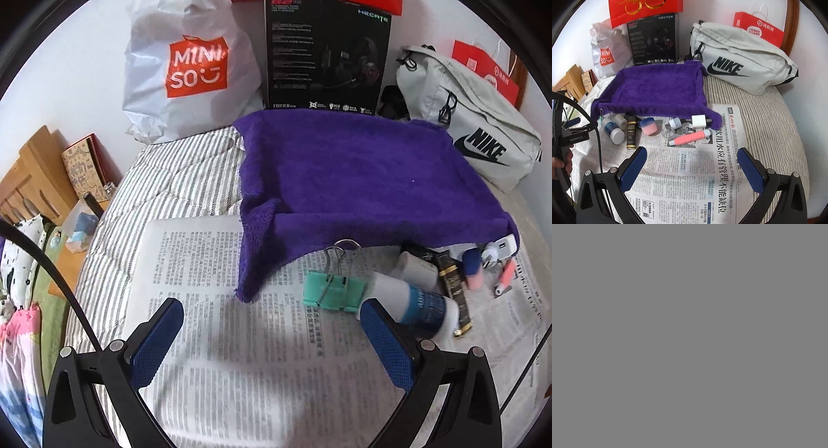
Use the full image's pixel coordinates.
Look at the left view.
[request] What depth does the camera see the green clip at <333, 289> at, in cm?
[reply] 13.7
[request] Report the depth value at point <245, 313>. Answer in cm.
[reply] 14.5
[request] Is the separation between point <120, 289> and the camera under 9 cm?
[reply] No
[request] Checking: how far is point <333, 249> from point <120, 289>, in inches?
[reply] 7.8
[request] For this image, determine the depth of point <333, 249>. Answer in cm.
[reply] 17.3
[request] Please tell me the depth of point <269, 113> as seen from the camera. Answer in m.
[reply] 0.257
